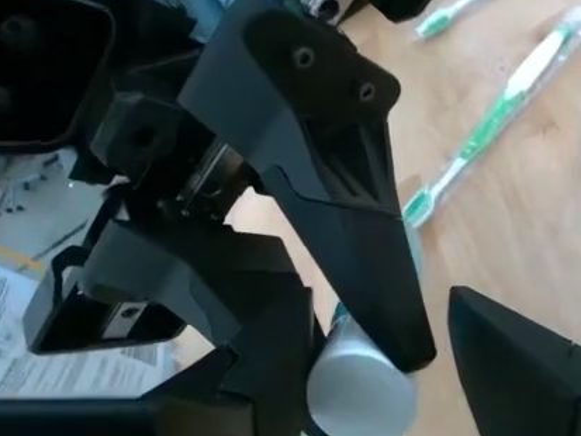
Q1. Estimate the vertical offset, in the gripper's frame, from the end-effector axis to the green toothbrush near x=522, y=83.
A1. 3.9 cm up

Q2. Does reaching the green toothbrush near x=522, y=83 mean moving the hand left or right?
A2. right

